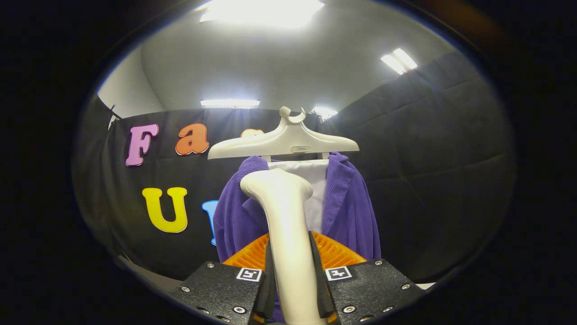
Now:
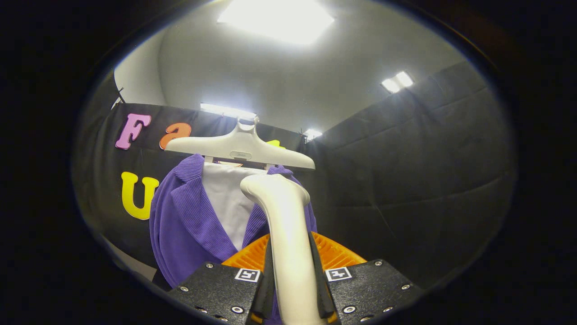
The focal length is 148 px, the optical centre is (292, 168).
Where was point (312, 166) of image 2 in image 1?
[357, 148]
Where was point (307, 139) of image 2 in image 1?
[322, 118]
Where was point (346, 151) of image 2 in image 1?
[368, 128]
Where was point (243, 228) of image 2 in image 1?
[319, 219]
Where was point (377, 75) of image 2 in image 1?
[374, 49]
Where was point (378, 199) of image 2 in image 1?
[406, 172]
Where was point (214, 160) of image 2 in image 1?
[272, 158]
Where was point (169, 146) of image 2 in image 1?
[214, 152]
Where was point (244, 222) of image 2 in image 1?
[318, 213]
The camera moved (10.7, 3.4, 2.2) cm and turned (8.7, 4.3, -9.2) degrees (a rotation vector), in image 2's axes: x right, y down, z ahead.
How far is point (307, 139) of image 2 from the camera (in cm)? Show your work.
Same point in image 1: (322, 118)
Lens distortion: too large to triangulate
Estimated depth ~ 128.2 cm
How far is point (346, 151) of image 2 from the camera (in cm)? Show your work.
Same point in image 1: (368, 128)
Lens distortion: too large to triangulate
Estimated depth ~ 80.1 cm
